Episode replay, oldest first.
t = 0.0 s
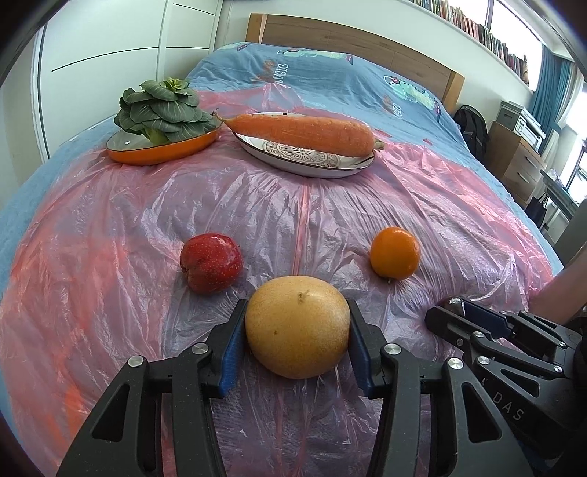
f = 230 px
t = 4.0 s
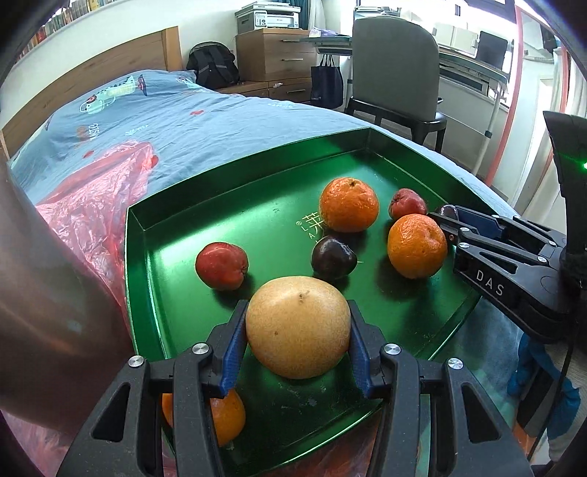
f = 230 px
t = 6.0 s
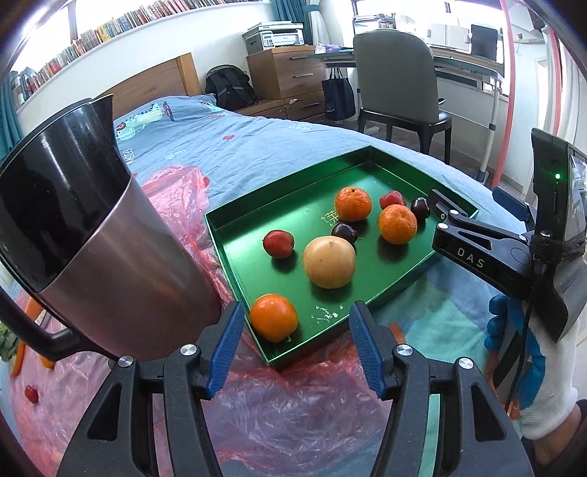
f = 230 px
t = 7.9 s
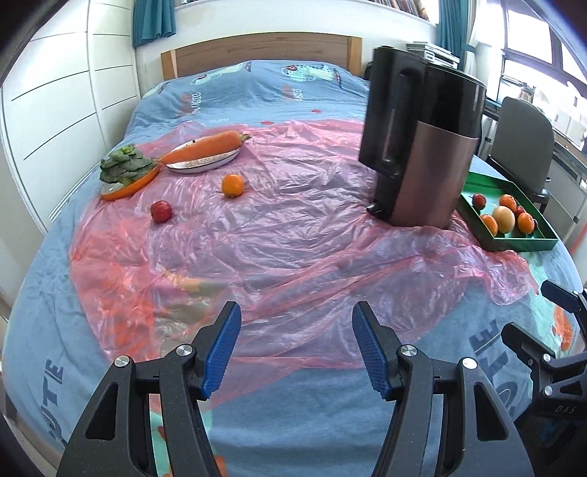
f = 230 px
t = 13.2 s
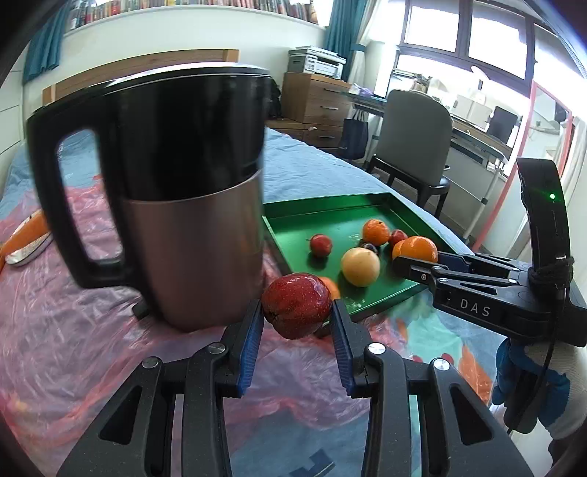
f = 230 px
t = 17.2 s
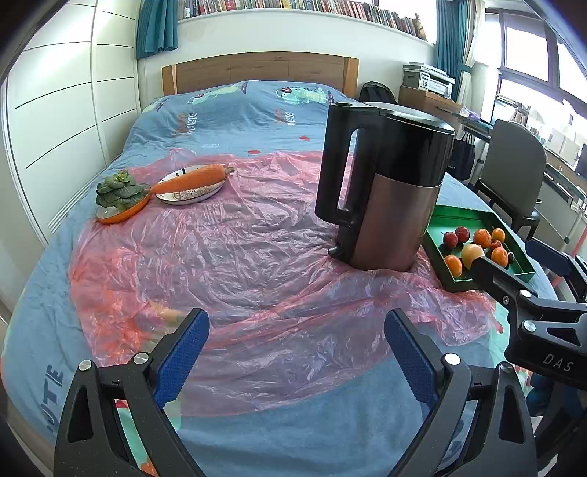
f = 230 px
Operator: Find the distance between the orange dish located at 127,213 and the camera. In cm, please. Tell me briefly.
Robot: Close to 41.4cm.
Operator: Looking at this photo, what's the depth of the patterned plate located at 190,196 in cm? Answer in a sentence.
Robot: Its depth is about 46.1cm.
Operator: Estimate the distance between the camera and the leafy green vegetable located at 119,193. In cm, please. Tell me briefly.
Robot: Estimated at 41.1cm.
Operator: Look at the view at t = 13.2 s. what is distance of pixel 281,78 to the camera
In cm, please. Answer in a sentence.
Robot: It's 154.4cm away.
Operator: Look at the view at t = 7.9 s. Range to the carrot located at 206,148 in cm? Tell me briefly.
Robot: Somewhere near 42.9cm.
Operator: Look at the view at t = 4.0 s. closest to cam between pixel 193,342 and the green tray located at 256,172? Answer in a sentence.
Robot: I'd say pixel 193,342.
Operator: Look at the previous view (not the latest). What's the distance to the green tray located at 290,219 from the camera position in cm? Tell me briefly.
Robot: Depth: 37.5cm.
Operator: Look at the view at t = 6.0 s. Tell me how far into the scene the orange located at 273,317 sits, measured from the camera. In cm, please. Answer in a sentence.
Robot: The orange located at 273,317 sits about 17.5cm away.
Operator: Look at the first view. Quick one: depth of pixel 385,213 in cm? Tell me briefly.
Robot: 19.9cm from the camera.
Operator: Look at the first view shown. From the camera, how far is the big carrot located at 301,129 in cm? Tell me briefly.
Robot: 23.4cm, roughly.
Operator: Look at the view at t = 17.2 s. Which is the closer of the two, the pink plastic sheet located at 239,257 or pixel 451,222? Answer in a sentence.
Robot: The pink plastic sheet located at 239,257 sits closer.
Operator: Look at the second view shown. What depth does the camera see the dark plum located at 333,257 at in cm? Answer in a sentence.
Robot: It's 13.6cm away.
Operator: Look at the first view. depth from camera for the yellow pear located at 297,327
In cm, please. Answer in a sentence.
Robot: The yellow pear located at 297,327 sits about 8.5cm away.
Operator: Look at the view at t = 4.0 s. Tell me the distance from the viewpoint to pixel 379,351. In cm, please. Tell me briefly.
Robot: About 7.6cm.
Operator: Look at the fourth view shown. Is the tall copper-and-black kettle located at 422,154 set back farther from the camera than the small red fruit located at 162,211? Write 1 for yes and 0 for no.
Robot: 0
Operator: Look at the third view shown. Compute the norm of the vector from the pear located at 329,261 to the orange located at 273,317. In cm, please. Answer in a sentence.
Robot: I get 6.9cm.
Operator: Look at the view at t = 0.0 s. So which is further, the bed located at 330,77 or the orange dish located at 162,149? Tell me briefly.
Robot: the bed
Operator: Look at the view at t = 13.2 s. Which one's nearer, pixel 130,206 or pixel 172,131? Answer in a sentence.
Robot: Pixel 172,131 sits closer.
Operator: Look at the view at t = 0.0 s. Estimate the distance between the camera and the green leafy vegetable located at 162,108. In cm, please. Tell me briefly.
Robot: 19.4cm.
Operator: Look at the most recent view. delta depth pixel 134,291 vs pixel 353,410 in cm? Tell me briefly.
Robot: About 8.9cm further away.
